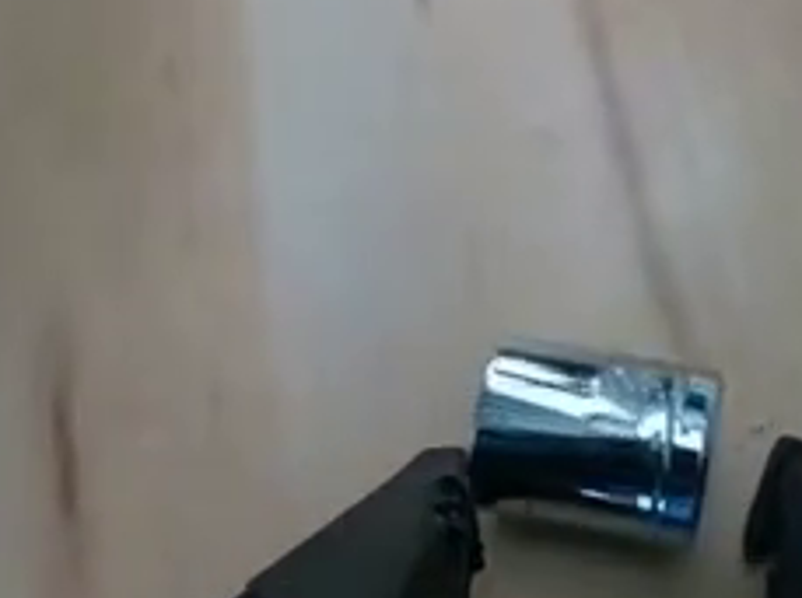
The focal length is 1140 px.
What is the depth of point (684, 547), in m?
0.106
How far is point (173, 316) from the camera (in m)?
0.120
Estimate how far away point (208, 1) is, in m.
0.132
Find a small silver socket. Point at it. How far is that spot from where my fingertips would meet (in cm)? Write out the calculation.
Where the fingertips would meet: at (637, 501), depth ≈ 11.0 cm
Small silver socket: at (597, 435), depth ≈ 10.0 cm
Forward = object depth − fingertip depth = 10.0 − 11.0 = -1.0 cm
Right of the fingertips ≈ -0.4 cm
Down from the fingertips ≈ -0.7 cm
Total distance = √(forward² + right² + down²) = √((-1.0)² + (-0.4)² + (-0.7)²) = 1.3 cm
